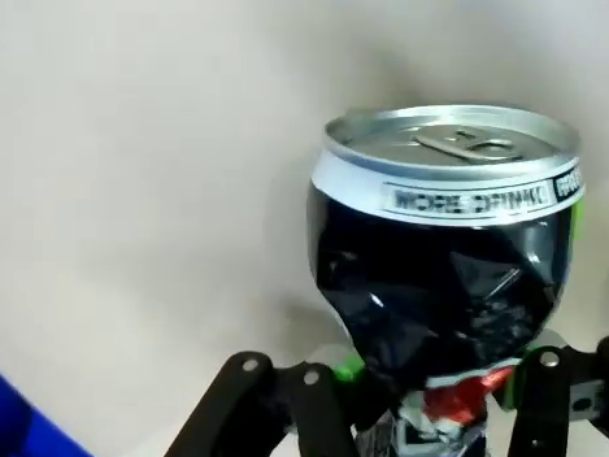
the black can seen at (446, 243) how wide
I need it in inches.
Around 2.2 in, I'd say.
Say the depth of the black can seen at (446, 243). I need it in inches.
It's 3.3 in away.
